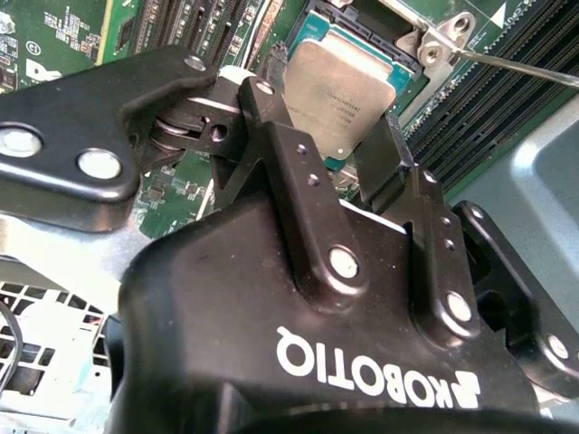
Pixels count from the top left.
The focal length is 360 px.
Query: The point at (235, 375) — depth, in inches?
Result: 1.8 inches
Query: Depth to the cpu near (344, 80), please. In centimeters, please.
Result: 12.9 centimeters
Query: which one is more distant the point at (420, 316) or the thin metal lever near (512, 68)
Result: the thin metal lever near (512, 68)
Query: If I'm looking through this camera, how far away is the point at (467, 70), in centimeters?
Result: 14.3 centimeters
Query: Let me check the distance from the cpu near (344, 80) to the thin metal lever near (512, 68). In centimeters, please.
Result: 5.3 centimeters
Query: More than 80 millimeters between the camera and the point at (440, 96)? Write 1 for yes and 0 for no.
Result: 1
